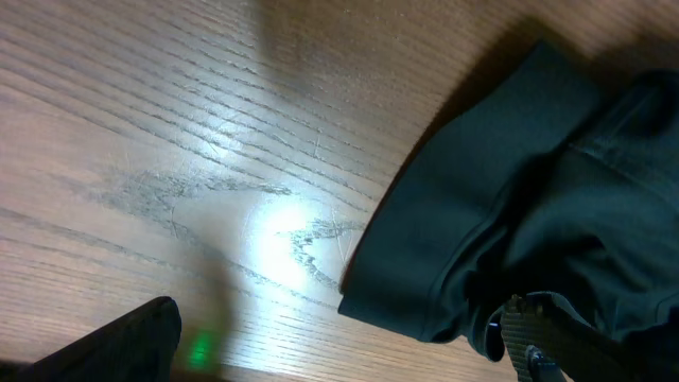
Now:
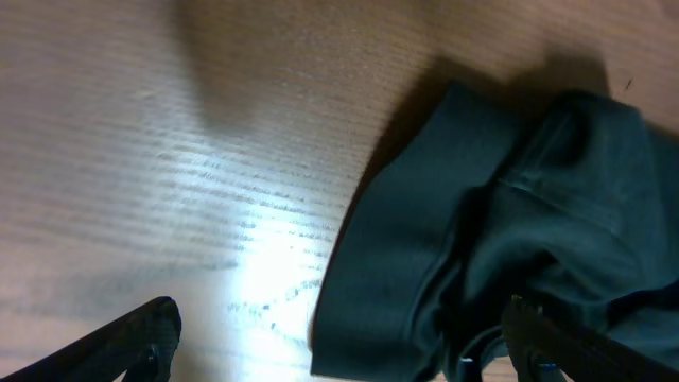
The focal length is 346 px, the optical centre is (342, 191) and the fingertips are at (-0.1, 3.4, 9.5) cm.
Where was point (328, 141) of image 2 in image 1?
[405, 84]
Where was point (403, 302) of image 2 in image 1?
[440, 260]
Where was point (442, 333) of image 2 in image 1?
[468, 299]
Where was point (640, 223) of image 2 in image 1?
out of view
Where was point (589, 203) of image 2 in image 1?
[662, 176]
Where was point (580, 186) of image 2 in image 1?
[657, 158]
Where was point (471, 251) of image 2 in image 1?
[521, 217]
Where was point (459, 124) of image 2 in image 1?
[539, 86]
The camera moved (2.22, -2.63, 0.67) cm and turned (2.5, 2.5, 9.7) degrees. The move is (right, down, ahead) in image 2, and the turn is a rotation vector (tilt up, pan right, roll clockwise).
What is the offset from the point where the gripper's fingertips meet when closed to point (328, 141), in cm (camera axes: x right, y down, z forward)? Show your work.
Match in image 1: (405, 84)
Lens distortion: small
Without the rotation = (405, 84) rotated by (-2.5, -2.5, -9.7) degrees = (372, 93)
Parallax in y = 93 − 141 = -48 px
Pixels from centre = 93 − 191 = -98 px
Depth = (focal length × move down − pixels from centre × move ahead) / parallax = (346 × (-2.63) − (-98) × 0.67) / (-48) = (-909.98 − (-65.66)) / (-48) = -844.32 / (-48) = 17.6 cm
Right of the camera = (x − centre x) × depth / focal length = (328 − 342) × 17.6 / 346 = -0.7 cm
Down from the camera = (y − centre y) × depth / focal length = (141 − 191) × 17.6 / 346 = -2.5 cm
From the fingertips = (right, down, depth) − fingertips = (-0.7, -2.5, 17.6) − (-0.1, 3.4, 9.5) = (-0.6, -5.9, 8.1) cm
If I closed now, would that point be between the fingertips? no
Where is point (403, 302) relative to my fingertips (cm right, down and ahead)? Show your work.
Match in image 1: (440, 260)
Lens distortion: small
Without the rotation = (440, 260) rotated by (-2.5, -2.5, -9.7) degrees = (436, 259)
Parallax in y = 259 − 302 = -43 px
Pixels from centre = 259 − 191 = 68 px
Depth = (focal length × move down − pixels from centre × move ahead) / parallax = (346 × (-2.63) − 68 × 0.67) / (-43) = (-909.98 − 45.56) / (-43) = -955.54 / (-43) = 22.2 cm
Right of the camera = (x − centre x) × depth / focal length = (403 − 342) × 22.2 / 346 = 3.9 cm
Down from the camera = (y − centre y) × depth / focal length = (302 − 191) × 22.2 / 346 = 7.1 cm
From the fingertips = (right, down, depth) − fingertips = (3.9, 7.1, 22.2) − (-0.1, 3.4, 9.5) = (4.0, 3.7, 12.7) cm
If I closed now, would that point be between the fingertips? no
